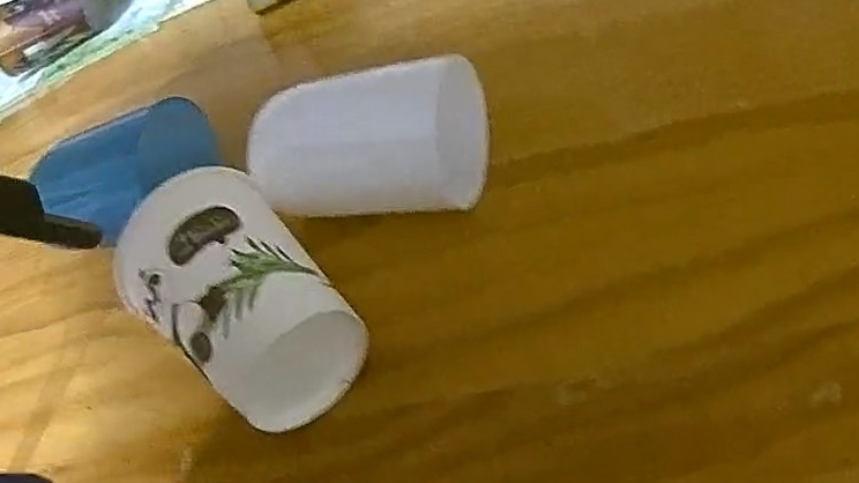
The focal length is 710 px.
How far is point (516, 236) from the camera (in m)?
0.276
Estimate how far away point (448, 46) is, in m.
0.360
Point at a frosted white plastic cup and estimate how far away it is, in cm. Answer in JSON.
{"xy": [395, 136], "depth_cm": 25.4}
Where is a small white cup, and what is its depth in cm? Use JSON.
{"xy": [209, 267], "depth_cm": 22.6}
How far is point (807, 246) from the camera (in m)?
0.238
